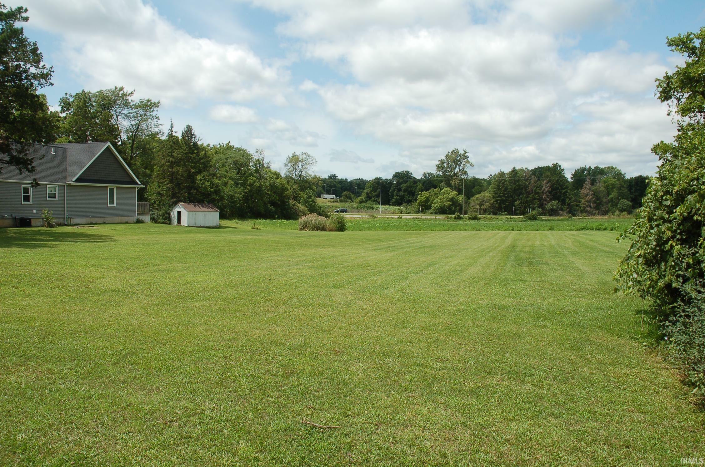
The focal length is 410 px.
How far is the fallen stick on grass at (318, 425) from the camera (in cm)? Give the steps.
Edges: (301, 420), (340, 427)
Real span ~ 35.0 cm
Apparent span = sqrt((340 - 301)**2 + (427 - 420)**2) = 40 px
Depth = focal length * real span / apparent span = 410 * 35.0 / 40 = 358.8 cm
